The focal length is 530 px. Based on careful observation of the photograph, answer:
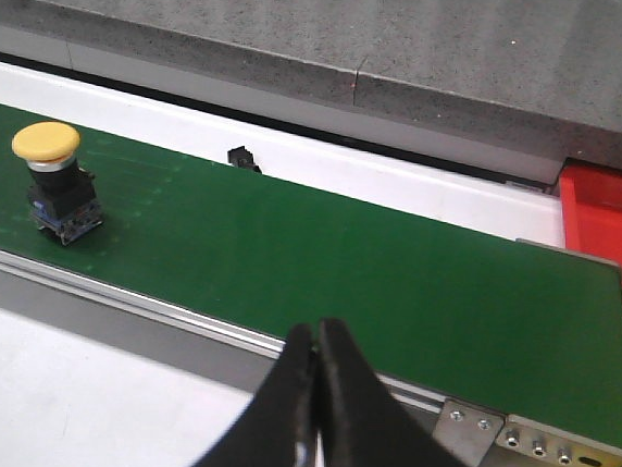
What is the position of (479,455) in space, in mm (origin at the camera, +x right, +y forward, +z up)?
(100, 326, -132)

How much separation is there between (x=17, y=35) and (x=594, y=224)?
688 millimetres

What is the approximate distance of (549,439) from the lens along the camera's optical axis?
29.5 cm

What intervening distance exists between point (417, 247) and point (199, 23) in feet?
1.21

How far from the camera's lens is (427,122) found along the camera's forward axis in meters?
0.54

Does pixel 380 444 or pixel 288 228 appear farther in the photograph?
pixel 288 228

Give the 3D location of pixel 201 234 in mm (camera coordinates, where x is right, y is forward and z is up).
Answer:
(-78, 382, -1)

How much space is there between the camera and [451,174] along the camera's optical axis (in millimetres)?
580

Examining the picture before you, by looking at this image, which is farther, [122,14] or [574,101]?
[122,14]

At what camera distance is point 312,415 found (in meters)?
0.08

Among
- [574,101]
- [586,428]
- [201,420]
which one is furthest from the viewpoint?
[574,101]

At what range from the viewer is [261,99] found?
60.2cm

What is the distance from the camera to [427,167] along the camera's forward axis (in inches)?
23.19

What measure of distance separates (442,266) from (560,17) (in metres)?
0.48

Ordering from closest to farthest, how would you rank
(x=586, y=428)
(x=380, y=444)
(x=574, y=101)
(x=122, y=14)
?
(x=380, y=444)
(x=586, y=428)
(x=574, y=101)
(x=122, y=14)

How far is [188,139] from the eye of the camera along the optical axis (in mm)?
589

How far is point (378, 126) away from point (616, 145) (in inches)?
8.92

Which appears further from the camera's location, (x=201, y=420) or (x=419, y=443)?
(x=201, y=420)

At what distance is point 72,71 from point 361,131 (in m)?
0.37

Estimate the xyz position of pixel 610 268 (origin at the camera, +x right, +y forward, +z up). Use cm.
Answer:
(21.8, 39.3, -2.5)

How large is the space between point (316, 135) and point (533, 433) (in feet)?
1.32

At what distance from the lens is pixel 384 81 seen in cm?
52.8

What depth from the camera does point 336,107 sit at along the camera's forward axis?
1.891 ft
